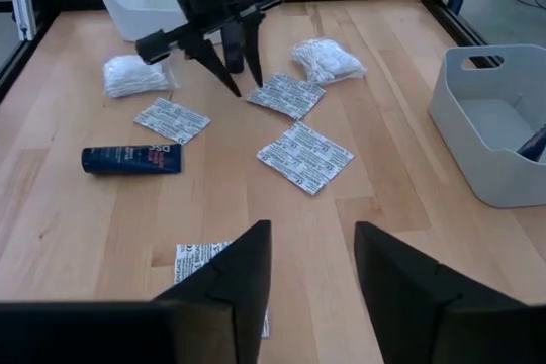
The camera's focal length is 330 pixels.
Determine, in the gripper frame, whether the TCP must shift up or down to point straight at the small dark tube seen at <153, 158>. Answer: It's down in the gripper's frame.
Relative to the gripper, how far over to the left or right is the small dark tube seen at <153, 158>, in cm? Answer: Around 16.1 centimeters left.
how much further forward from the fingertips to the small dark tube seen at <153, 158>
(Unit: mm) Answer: The small dark tube seen at <153, 158>: 263 millimeters.
